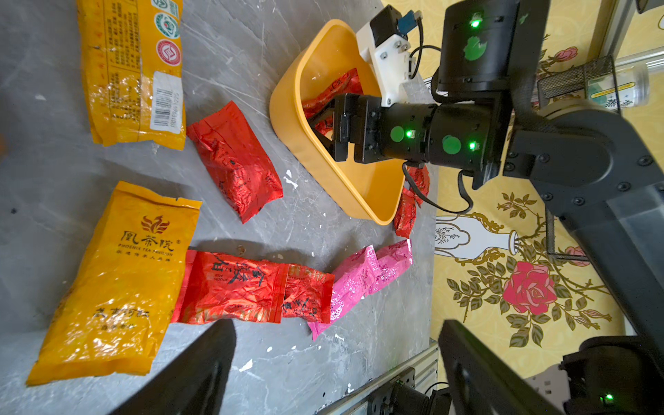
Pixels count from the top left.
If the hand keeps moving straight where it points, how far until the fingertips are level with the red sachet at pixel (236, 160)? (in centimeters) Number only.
13.7
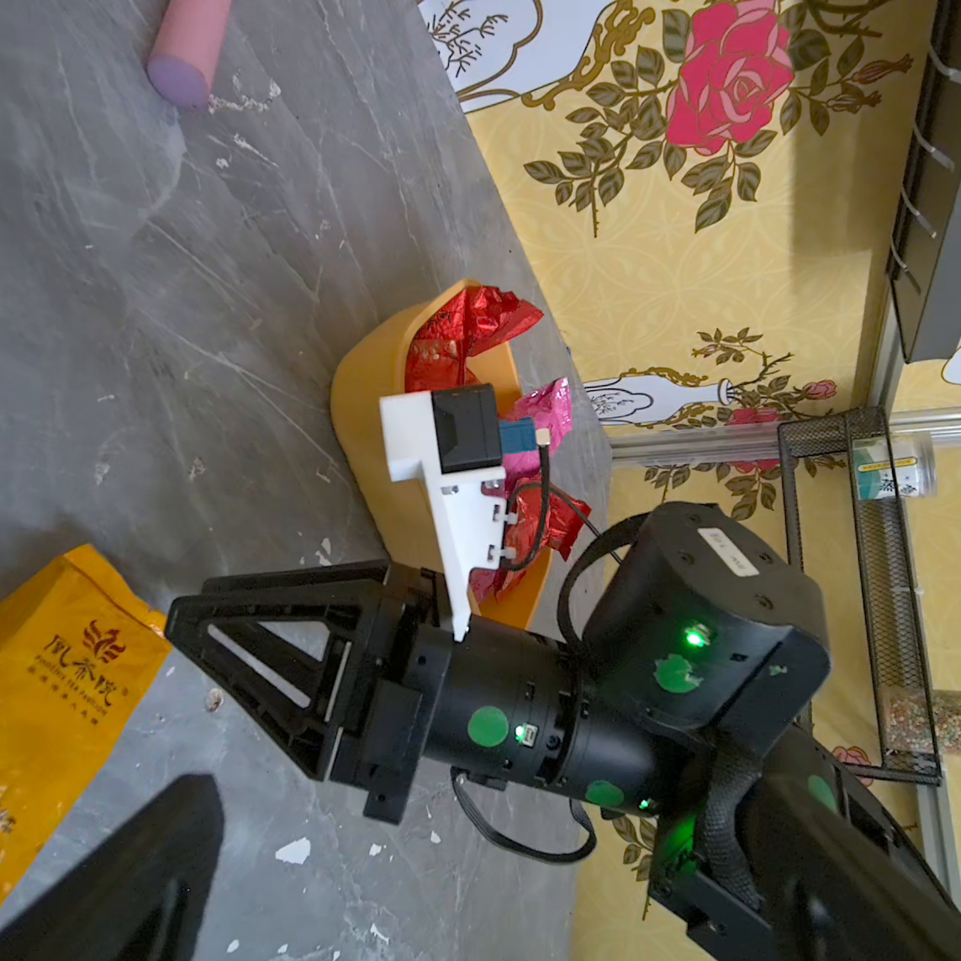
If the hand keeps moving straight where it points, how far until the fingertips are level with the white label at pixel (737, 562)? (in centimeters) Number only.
9.7
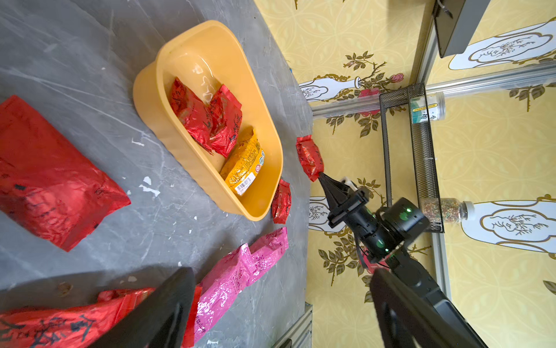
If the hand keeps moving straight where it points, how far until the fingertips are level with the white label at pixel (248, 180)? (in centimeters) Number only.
22.8
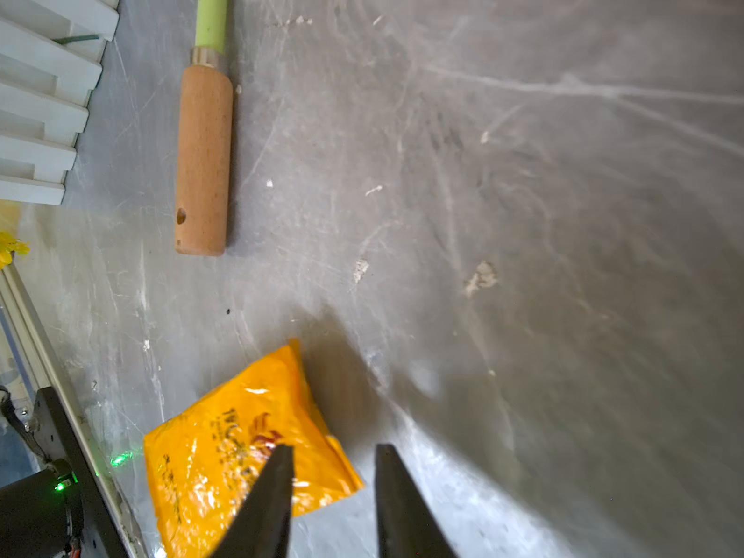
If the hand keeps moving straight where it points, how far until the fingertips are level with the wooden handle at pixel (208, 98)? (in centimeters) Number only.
10.3
